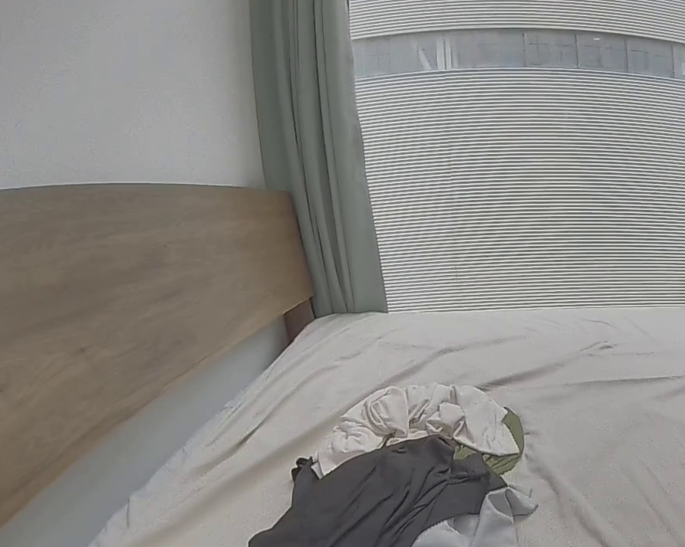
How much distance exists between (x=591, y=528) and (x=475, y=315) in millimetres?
1002

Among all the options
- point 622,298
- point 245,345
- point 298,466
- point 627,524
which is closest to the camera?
point 627,524

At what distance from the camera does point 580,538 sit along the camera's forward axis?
32.4 centimetres

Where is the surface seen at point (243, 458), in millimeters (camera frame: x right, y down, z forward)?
(-178, 295, 627)

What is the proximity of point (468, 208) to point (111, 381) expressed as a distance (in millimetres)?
1269

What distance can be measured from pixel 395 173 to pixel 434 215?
220 mm

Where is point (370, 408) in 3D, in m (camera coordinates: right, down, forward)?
(0.038, 0.210, 0.605)

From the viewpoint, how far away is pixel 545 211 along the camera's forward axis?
4.593 ft

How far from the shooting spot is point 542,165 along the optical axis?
139.1 cm

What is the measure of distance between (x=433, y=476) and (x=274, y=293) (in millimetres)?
898

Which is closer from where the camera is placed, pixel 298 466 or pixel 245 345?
pixel 298 466

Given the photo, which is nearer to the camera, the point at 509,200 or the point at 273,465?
the point at 273,465

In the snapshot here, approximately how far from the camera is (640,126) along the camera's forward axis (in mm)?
1271

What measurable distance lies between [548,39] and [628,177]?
623mm

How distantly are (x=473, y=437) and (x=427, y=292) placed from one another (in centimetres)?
102.5

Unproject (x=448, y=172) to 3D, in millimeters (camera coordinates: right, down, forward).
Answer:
(380, -391, 1487)

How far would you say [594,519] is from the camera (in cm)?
34.0

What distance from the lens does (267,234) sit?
1.29 metres

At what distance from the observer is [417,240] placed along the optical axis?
1534 millimetres

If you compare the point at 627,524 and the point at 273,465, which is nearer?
the point at 627,524

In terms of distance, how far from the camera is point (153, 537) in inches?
17.95

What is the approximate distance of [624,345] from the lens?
2.743 feet

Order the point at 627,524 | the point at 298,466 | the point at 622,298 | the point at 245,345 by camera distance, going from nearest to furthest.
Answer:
1. the point at 627,524
2. the point at 298,466
3. the point at 245,345
4. the point at 622,298
